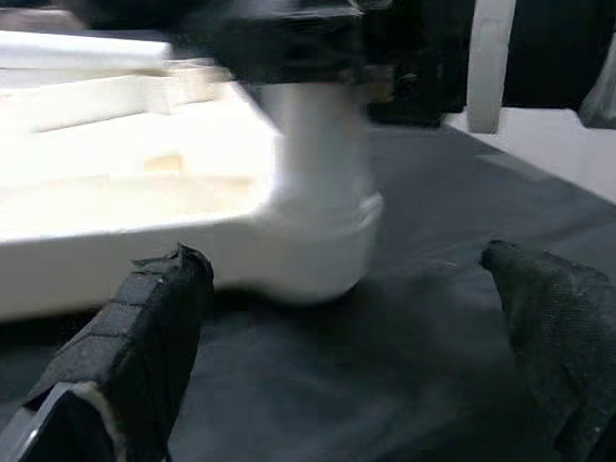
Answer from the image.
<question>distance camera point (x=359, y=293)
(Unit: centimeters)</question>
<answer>22.4 cm.</answer>
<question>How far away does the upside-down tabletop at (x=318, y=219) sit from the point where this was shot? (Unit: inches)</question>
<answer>7.4 in.</answer>
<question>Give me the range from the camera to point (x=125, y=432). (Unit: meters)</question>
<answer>0.065 m.</answer>
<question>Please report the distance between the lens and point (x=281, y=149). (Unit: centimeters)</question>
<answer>17.4 cm.</answer>
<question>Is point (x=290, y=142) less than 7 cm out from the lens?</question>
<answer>No.</answer>
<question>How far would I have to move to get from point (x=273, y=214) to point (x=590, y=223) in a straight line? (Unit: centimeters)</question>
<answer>25.1 cm.</answer>
